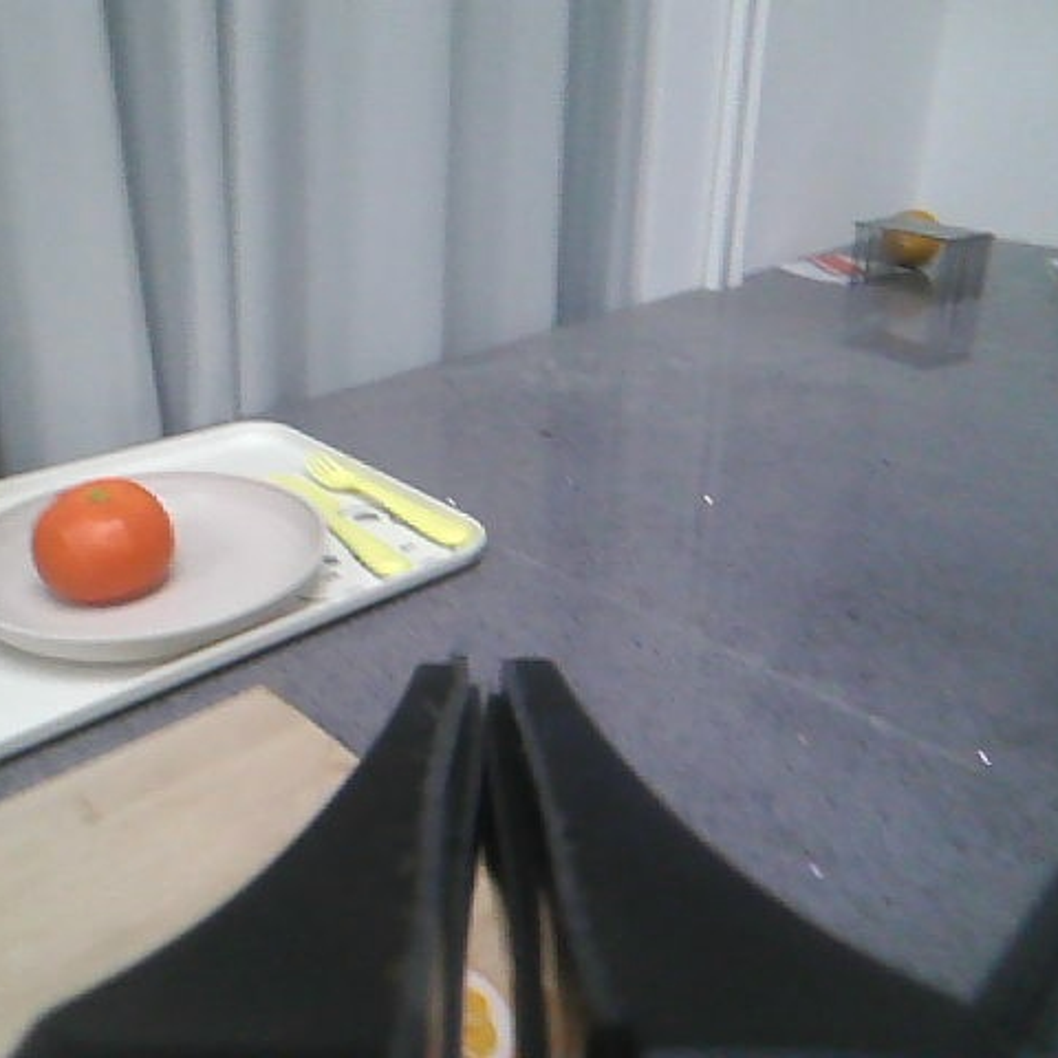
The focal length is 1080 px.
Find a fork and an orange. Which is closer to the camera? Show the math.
Fork: pixel (444, 527), depth ≈ 66.8 cm
Orange: pixel (106, 541), depth ≈ 55.7 cm
Compare the depths: 55.7 < 66.8
Closer to the camera: orange
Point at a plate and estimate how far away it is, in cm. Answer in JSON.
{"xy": [247, 534], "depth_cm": 67.1}
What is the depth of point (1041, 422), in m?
0.899
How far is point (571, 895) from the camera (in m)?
0.073
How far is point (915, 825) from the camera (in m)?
0.447
